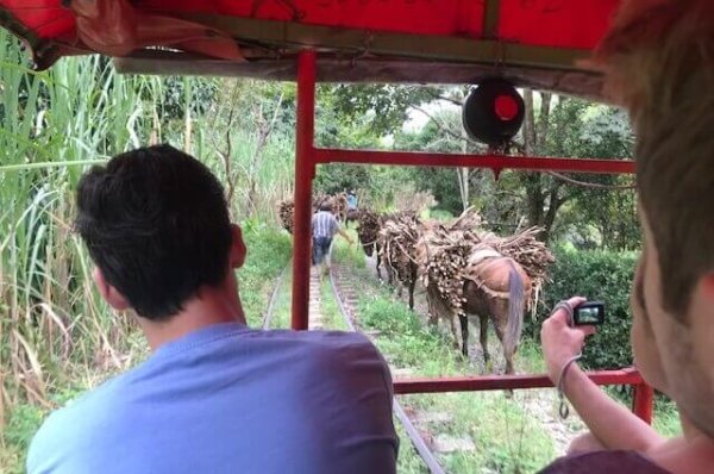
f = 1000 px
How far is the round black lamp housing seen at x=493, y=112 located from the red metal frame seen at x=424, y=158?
30 cm

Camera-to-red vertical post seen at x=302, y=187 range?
324 cm

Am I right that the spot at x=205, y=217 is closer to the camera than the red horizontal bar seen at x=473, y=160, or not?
Yep

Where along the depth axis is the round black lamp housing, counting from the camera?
339 cm

